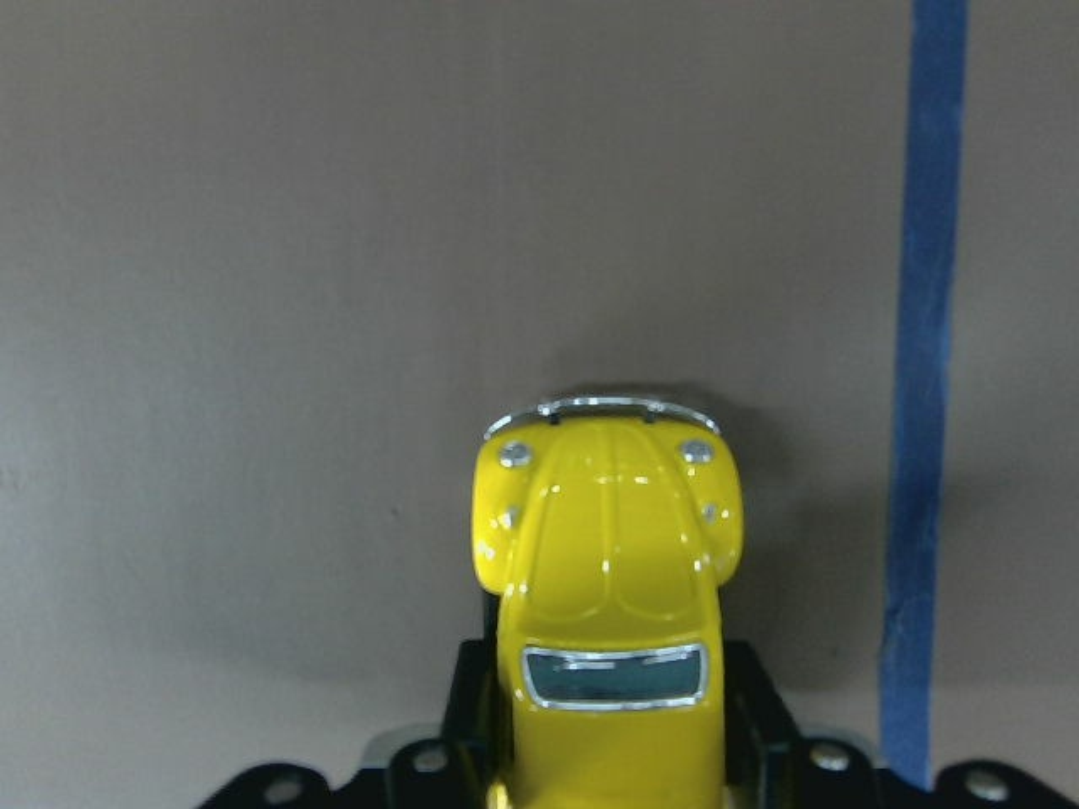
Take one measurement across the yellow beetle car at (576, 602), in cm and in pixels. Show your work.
Actual size ≈ 3.6 cm
Opposite edges: (498, 602), (717, 602)
Size in pixels = 717 - 498 = 219 px
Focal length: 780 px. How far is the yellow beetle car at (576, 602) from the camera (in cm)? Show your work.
Distance = focal length · actual size / size in pixels = 780 · 3.6 / 219 = 12.8 cm
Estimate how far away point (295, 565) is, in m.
0.157
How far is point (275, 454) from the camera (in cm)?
15.4
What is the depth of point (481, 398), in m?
0.152
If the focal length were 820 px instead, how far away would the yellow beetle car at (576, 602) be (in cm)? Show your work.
Distance = focal length · actual size / size in pixels = 820 · 3.6 / 219 = 13.5 cm
